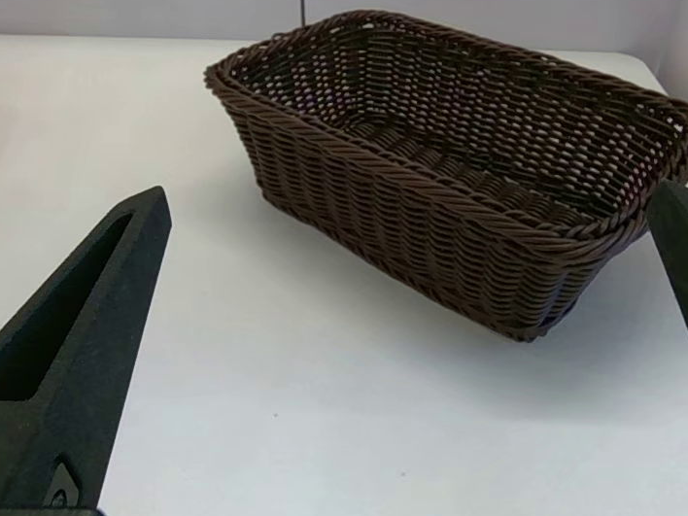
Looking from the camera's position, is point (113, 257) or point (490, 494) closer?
point (113, 257)

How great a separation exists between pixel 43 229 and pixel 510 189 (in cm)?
33.0

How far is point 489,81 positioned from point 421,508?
0.304 meters

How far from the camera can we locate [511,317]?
339 millimetres

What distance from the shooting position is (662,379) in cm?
32.8

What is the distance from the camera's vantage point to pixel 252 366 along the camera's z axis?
0.338 metres

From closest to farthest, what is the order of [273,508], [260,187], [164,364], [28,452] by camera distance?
1. [28,452]
2. [273,508]
3. [164,364]
4. [260,187]

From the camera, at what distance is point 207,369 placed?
33.7 centimetres

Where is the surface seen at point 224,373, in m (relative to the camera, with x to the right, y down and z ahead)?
(-0.063, 0.061, 0.335)

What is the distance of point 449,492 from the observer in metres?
0.283

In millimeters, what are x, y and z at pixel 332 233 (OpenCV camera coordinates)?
(-7, -16, 415)

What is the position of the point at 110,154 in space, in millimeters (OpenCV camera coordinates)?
(-189, -84, 505)

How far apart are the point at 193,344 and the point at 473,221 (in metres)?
0.166

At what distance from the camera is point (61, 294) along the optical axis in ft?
0.305

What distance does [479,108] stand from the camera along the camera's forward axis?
464 millimetres

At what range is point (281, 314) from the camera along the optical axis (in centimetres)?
36.8

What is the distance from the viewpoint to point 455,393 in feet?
1.060

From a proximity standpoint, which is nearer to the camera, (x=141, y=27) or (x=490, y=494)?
(x=490, y=494)

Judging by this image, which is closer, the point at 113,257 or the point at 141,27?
the point at 113,257

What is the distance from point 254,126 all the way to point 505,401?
0.221m

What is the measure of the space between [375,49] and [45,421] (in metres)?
0.464

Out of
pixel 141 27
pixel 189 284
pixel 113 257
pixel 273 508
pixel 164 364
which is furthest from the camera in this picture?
pixel 141 27

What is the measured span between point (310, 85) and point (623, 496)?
345mm
